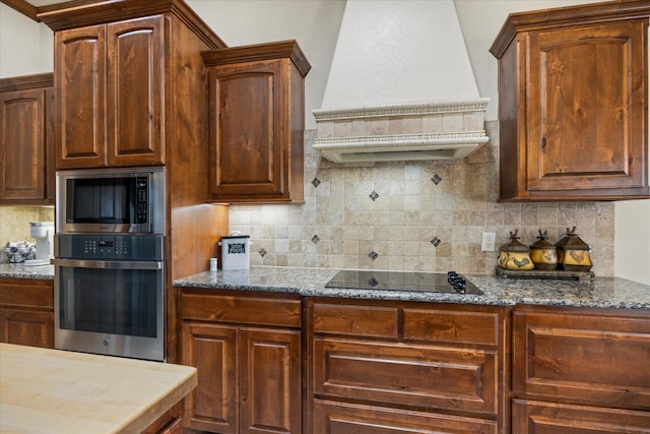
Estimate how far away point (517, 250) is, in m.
2.055
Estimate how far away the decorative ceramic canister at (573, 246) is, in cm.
199.3
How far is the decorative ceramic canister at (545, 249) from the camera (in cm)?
204.7
